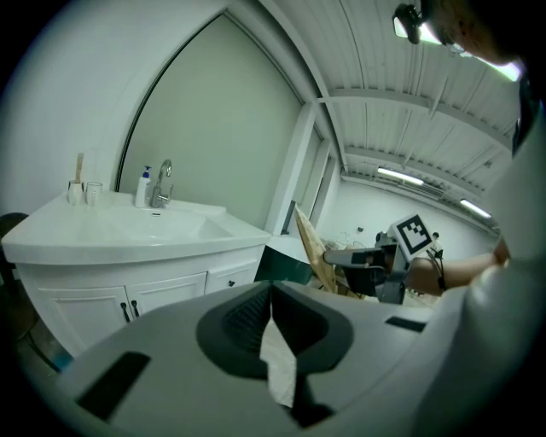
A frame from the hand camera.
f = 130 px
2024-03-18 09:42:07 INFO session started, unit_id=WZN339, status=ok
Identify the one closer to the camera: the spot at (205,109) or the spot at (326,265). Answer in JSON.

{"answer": "spot at (326,265)"}

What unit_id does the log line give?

The unit_id is WZN339.

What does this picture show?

A wide-angle view past a gripper's dark jaws shows a white bathroom-style vanity with a sink and a large mirror, with someone's arm and a device bearing a black-and-white square marker on the right.

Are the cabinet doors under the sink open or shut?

The cabinet doors are shut.

